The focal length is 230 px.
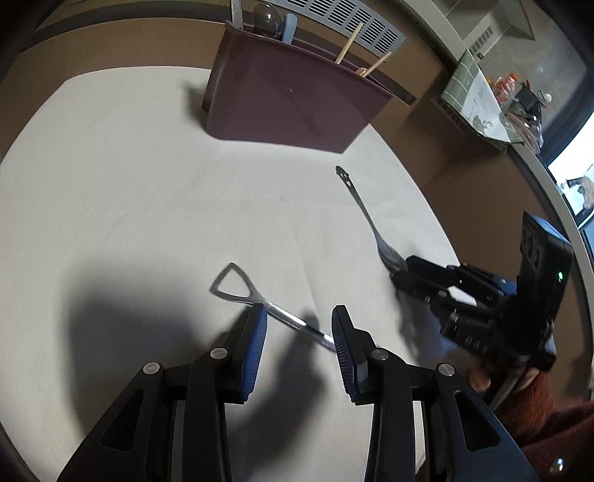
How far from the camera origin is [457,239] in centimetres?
72.8

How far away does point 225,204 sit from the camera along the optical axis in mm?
153

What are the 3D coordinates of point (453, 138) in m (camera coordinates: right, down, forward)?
(0.537, -0.387, 0.582)

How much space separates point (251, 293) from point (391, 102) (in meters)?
0.530

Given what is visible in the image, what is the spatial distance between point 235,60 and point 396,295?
0.773 feet

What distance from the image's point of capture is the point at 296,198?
0.189 metres

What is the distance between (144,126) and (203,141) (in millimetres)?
64

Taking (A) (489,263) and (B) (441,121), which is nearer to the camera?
(B) (441,121)

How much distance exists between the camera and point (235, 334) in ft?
0.304

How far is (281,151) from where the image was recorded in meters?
0.216

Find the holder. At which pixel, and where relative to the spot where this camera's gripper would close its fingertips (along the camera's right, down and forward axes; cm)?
(281, 99), offset (-1.4, -16.7, 3.8)

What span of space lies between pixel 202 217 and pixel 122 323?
0.084 metres

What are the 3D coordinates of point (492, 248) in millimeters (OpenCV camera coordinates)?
(700, -10, 601)

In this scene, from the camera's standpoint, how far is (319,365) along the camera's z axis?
0.126 metres

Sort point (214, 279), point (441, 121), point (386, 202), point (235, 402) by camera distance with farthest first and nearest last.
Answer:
point (441, 121), point (386, 202), point (214, 279), point (235, 402)

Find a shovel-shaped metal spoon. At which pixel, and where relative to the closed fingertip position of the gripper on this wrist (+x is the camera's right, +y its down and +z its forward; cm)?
[286, 317], offset (-0.7, 0.5, 0.2)

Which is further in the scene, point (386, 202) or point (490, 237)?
point (490, 237)

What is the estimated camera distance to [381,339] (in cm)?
15.6

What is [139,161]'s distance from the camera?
13.5cm
